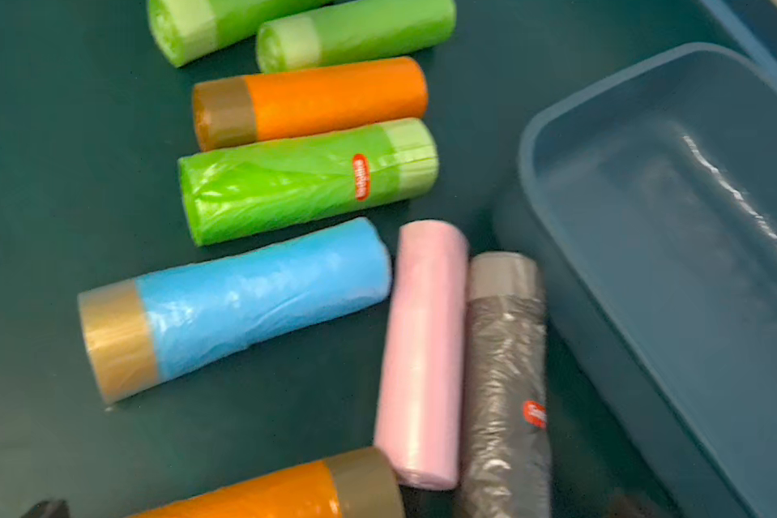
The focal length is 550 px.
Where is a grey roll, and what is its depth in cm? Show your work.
Pixel: (507, 458)
Edges: (463, 428), (545, 428)
Apparent size = 545 − 463 = 82 px
Actual size ≈ 4.0 cm
Depth = focal length × actual size ÷ apparent size = 550 × 4.0 ÷ 82 = 26.8 cm
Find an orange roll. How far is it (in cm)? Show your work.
Pixel: (345, 96)
Edges: (193, 118), (426, 83)
Apparent size = √((426 − 193)² + (118 − 83)²) = 236 px
Actual size ≈ 15.6 cm
Depth = focal length × actual size ÷ apparent size = 550 × 15.6 ÷ 236 = 36.4 cm
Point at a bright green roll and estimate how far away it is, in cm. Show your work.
Pixel: (275, 184)
Edges: (183, 203), (435, 147)
Apparent size = √((435 − 183)² + (203 − 147)²) = 258 px
Actual size ≈ 15.4 cm
Depth = focal length × actual size ÷ apparent size = 550 × 15.4 ÷ 258 = 32.8 cm
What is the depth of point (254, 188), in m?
0.295
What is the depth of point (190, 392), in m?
0.284
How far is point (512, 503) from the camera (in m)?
0.248
